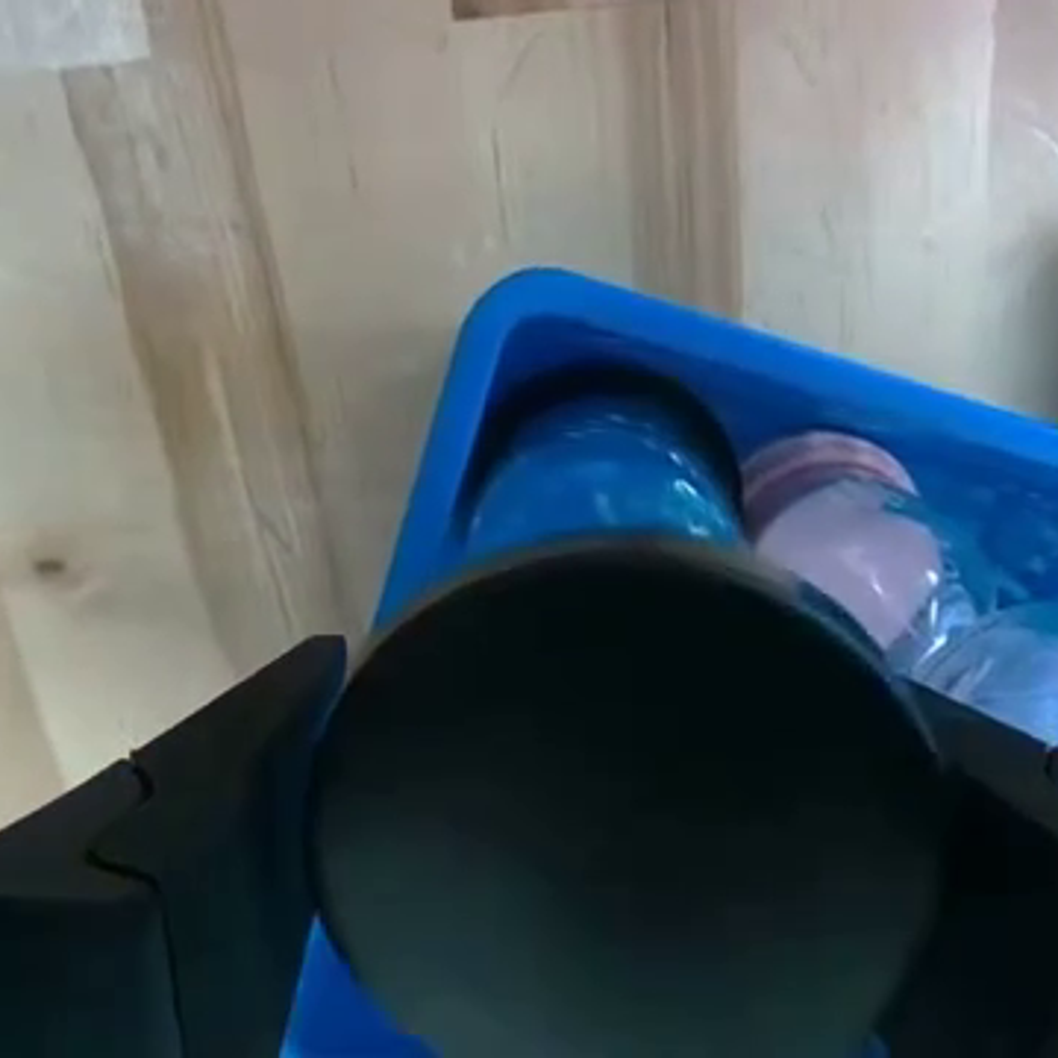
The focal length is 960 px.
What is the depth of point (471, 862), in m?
0.073
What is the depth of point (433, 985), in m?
0.074
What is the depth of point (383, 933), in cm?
7.4
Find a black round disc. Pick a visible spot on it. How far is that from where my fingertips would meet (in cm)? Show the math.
Where the fingertips would meet: at (578, 685), depth ≈ 10.9 cm
Black round disc: at (624, 839), depth ≈ 7.1 cm
Forward = object depth - fingertip depth = 7.1 - 10.9 = -3.8 cm
Right of the fingertips ≈ 0.0 cm
Down from the fingertips ≈ 0.5 cm
Distance = sqrt(forward^2 + right^2 + down^2) = sqrt((-3.8)^2 + 0.0^2 + 0.5^2) = 3.8 cm
